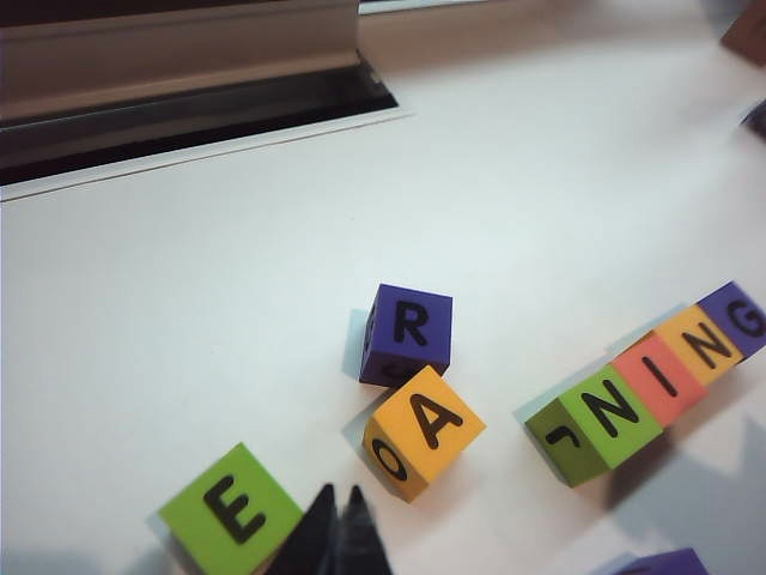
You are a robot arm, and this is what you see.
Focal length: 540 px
> If the arm picks up the green block located at (232, 518) and sets it down on the yellow block located at (689, 332), is its sideways motion in the image rightward?
(A) yes
(B) no
(A)
> Drawing a vertical divider line midway between the yellow block located at (689, 332) and the blue block located at (408, 336), which side of it is the blue block located at (408, 336) on, left or right?
(A) left
(B) right
(A)
> Which side of the blue block located at (408, 336), right or left in the camera view, faces away from the green block located at (232, 518)?
(A) left
(B) right
(B)
> If pixels are streamed from the bottom row upward, does the blue block located at (408, 336) arrive before the yellow-orange block located at (419, 431)?
(A) yes
(B) no
(B)
